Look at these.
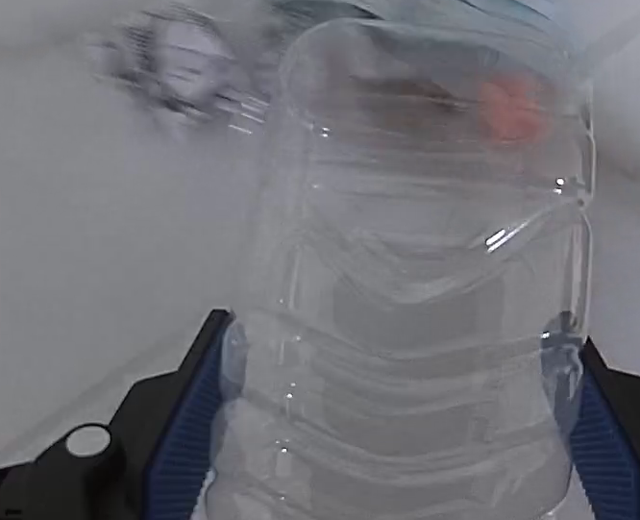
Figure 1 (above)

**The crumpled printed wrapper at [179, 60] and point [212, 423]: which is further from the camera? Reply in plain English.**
the crumpled printed wrapper at [179, 60]

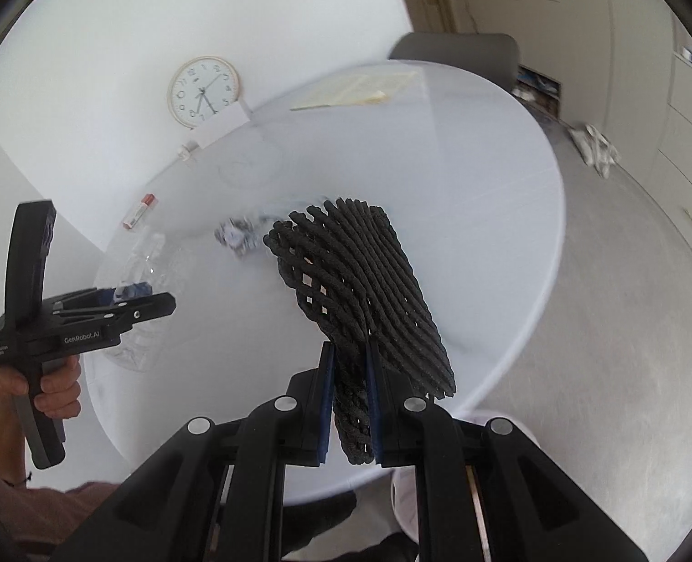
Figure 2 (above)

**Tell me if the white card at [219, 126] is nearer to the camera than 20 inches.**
no

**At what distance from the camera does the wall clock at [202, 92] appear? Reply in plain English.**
About 26.5 inches.

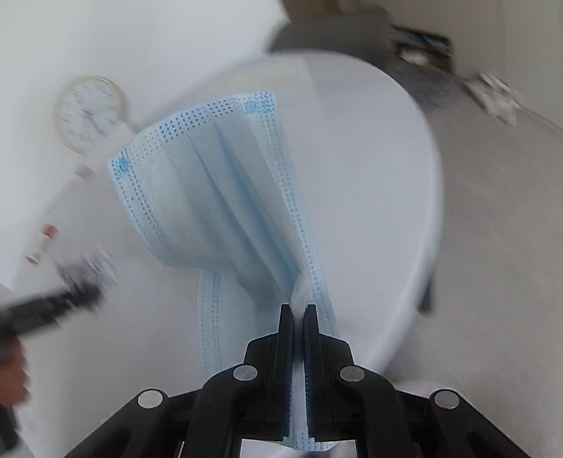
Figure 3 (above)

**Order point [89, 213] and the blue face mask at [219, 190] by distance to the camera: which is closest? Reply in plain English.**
The blue face mask at [219, 190] is closer to the camera.

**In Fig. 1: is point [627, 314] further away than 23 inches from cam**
no

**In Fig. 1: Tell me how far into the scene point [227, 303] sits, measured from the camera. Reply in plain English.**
10.1 inches from the camera.

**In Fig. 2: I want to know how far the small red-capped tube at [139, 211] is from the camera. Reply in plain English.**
The small red-capped tube at [139, 211] sits about 28.1 inches away.

